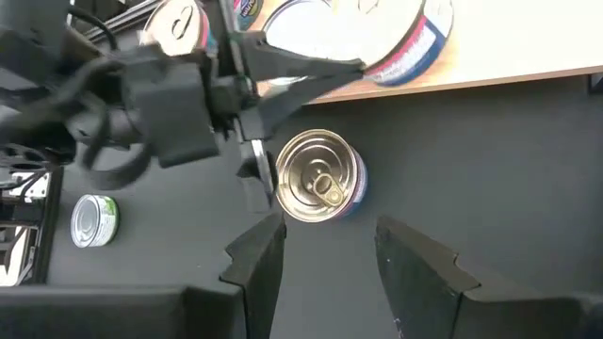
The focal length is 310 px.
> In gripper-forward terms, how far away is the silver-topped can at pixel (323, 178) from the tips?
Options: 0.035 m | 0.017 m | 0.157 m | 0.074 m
0.157 m
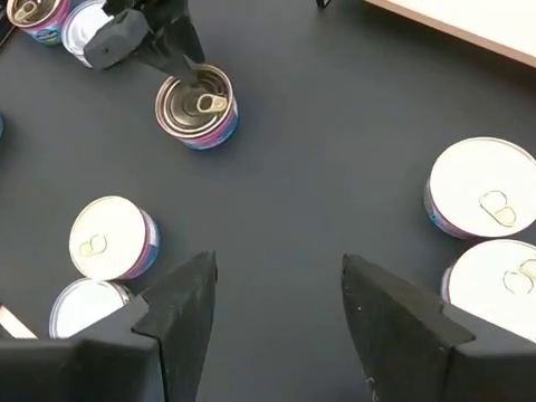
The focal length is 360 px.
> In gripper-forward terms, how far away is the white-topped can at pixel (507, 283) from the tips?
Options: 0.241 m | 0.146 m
0.146 m
